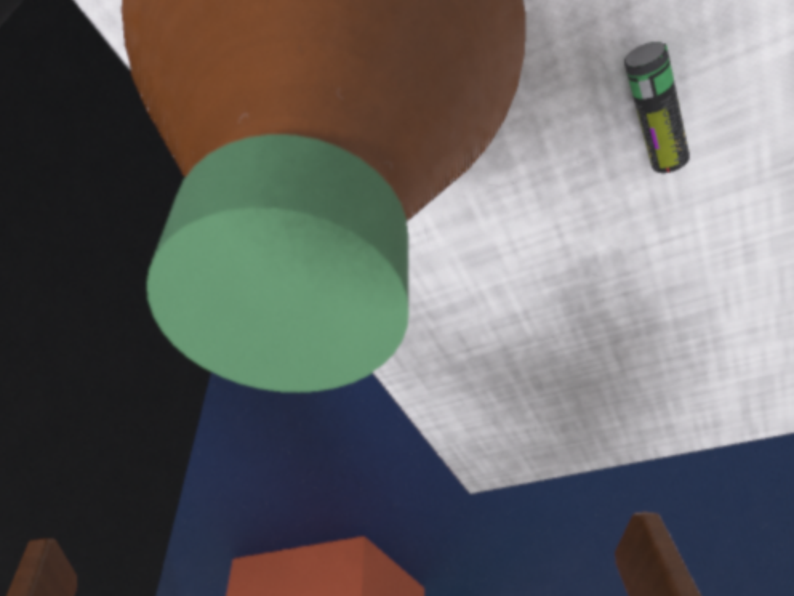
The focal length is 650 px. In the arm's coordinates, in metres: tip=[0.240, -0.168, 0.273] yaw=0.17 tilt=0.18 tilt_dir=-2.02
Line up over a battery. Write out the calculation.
Battery: pixel (658, 106)
Spot straight below the gripper: (376, 68)
Error right in the image ≈ 0.105 m
Error up in the image ≈ -0.006 m
Image right, in the arm's axes = (cos(yaw), sin(yaw)) = (cos(0.17), sin(0.17)) = (0.986, 0.169)
Image up, in the arm's axes = (-sin(yaw), cos(yaw)) = (-0.169, 0.986)
Move = error right · image right + error up · image up = 0.105 · (0.986, 0.169) + (-0.006) · (-0.169, 0.986) = (0.105, 0.012) m
Goal = tip + move = (0.240, -0.168) + (0.105, 0.012) = (0.345, -0.156) m
Distance to move = √(0.105² + 0.012²) = 0.106 m
Lined up already (within 0.02 m)? 0.106 ≥ 0.02, so no
